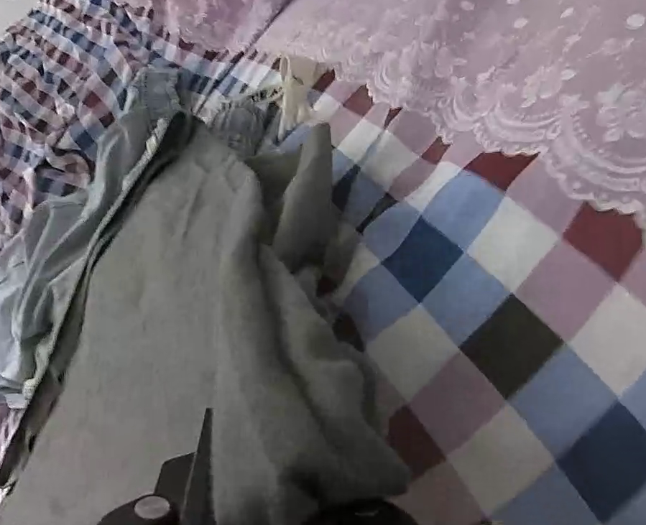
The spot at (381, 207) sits 7.6 inches from the camera.
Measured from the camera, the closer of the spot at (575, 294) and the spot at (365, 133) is the spot at (575, 294).
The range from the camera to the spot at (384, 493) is 3.2 inches.
